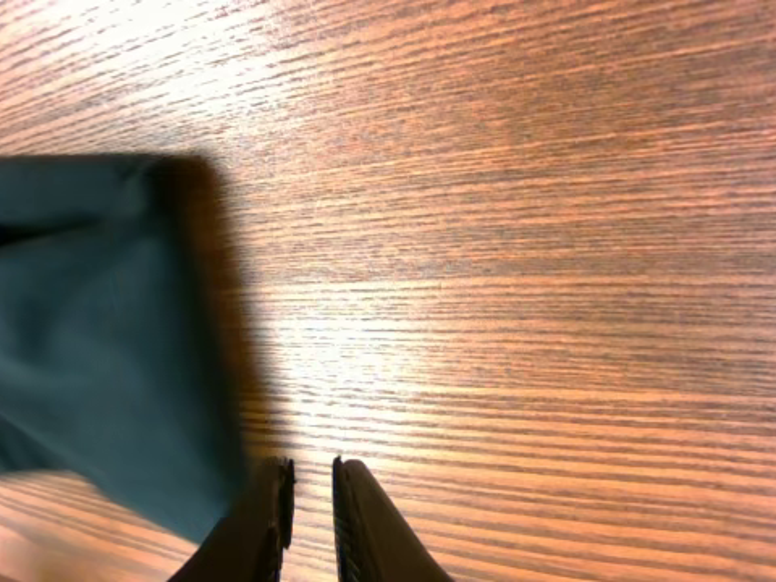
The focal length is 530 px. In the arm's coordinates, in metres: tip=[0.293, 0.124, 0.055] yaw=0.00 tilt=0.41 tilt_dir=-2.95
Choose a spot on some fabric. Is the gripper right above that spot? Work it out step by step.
Fabric: at (5, 332)
Where the gripper would land: (406, 308)
Gap right in the image: about -0.158 m
Gap up in the image: about -0.041 m
Image right, in the arm's axes = (cos(yaw), sin(yaw)) = (cos(0.00), sin(0.00)) = (1.000, 0.000)
Image up, in the arm's axes = (-sin(yaw), cos(yaw)) = (0.000, 1.000)
Move = gap right * image right + gap up * image up = -0.158 * (1.000, 0.000) + (-0.041) * (0.000, 1.000) = (-0.158, -0.041) m
Goal = tip + move = (0.293, 0.124) + (-0.158, -0.041) = (0.135, 0.083) m
Distance to move = sqrt((-0.158)^2 + (-0.041)^2) = 0.163 m
Lined up (within 0.02 m)? 0.163 >= 0.02, so no
